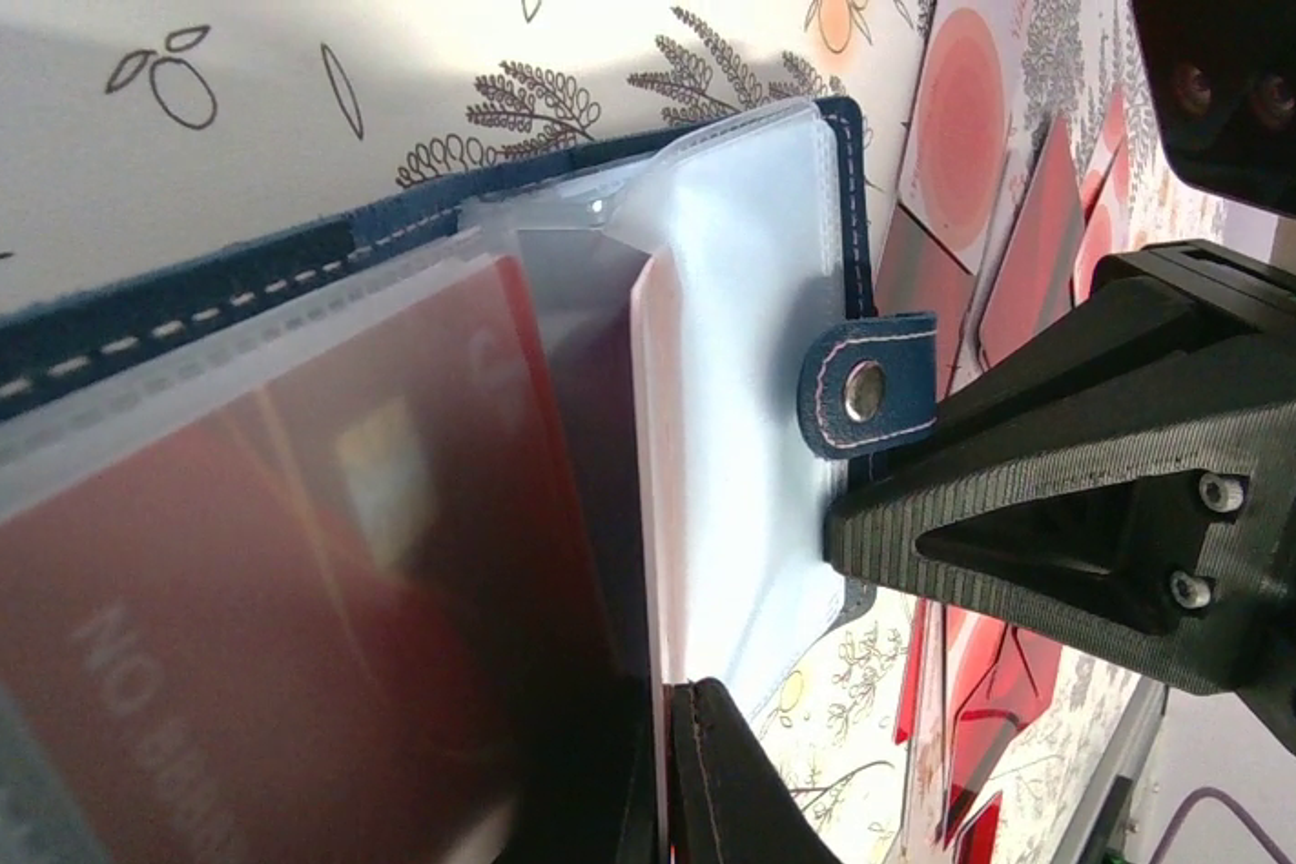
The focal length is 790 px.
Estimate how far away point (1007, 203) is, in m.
0.22
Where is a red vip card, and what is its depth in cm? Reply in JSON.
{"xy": [285, 620], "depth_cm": 7.1}
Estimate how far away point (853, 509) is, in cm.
14.5
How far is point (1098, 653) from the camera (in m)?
0.15
